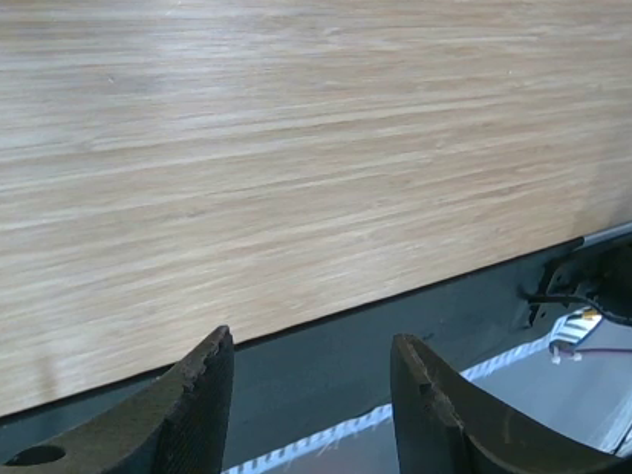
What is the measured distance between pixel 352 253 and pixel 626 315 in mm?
298

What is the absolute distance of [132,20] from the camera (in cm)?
21.8

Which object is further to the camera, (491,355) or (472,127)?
(491,355)

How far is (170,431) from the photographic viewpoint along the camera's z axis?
0.082m

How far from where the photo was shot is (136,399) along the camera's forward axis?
3.76 inches

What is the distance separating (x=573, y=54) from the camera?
1.185 feet

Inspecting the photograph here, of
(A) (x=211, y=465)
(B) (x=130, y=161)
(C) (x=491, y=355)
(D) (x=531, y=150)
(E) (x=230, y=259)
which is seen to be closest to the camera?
(A) (x=211, y=465)

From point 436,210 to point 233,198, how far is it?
14.3 cm

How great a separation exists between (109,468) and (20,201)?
0.638ft

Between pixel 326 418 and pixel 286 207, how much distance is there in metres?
0.188

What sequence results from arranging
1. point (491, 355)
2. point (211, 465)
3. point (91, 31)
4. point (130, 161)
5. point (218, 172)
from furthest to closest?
1. point (491, 355)
2. point (218, 172)
3. point (130, 161)
4. point (91, 31)
5. point (211, 465)

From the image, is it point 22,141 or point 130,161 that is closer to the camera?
point 22,141

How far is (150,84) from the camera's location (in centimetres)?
23.3

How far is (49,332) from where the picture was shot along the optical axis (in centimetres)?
26.8

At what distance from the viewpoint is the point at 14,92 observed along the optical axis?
0.686 feet

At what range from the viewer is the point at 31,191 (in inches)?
9.07

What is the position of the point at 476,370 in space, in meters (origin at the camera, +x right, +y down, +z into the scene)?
(0.140, 0.117, 0.515)

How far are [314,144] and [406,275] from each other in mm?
136

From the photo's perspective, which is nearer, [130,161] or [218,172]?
[130,161]

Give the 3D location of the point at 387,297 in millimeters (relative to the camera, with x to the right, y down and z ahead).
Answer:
(48, 40, 396)

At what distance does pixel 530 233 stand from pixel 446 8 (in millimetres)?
213

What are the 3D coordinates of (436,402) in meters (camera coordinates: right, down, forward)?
(0.019, 0.026, 0.093)

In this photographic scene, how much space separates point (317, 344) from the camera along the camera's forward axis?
14.73 inches
